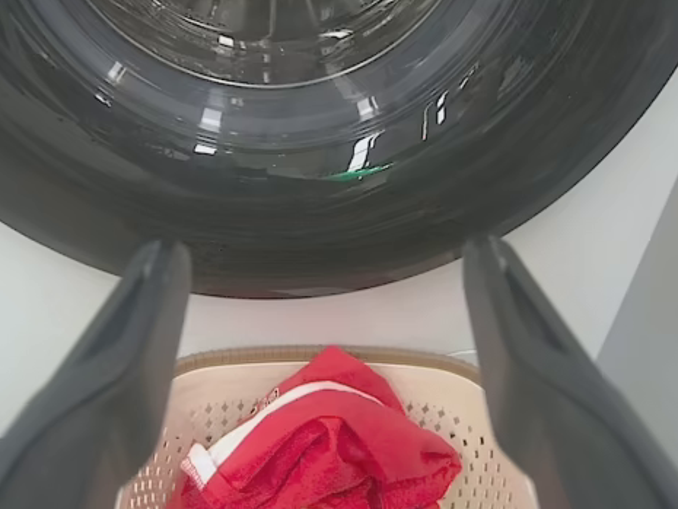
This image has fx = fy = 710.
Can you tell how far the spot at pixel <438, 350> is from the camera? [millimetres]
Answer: Close to 588 millimetres.
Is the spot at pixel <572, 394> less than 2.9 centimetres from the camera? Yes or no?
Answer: No
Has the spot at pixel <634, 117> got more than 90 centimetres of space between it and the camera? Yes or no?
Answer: No
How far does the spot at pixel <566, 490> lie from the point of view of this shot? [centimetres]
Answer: About 6.8 centimetres.
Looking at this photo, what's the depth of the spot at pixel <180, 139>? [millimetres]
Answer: Roughly 442 millimetres from the viewpoint.
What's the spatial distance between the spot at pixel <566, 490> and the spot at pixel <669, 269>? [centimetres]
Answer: Straight line: 98.5 centimetres.
